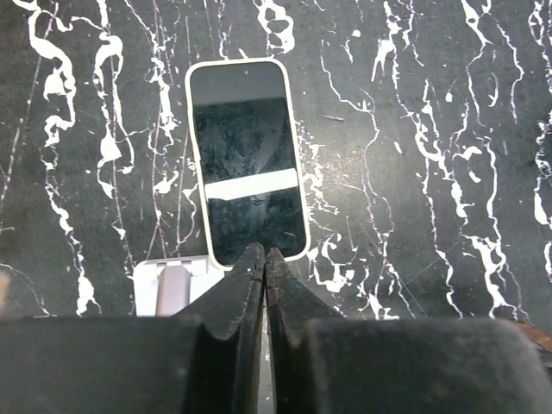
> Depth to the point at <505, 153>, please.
30.9cm
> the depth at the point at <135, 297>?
27.5cm
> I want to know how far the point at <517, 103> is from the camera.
31.0cm
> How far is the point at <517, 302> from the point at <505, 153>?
12.4cm
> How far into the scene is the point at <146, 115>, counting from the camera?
27.9cm
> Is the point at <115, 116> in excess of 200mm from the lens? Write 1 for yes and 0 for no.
1
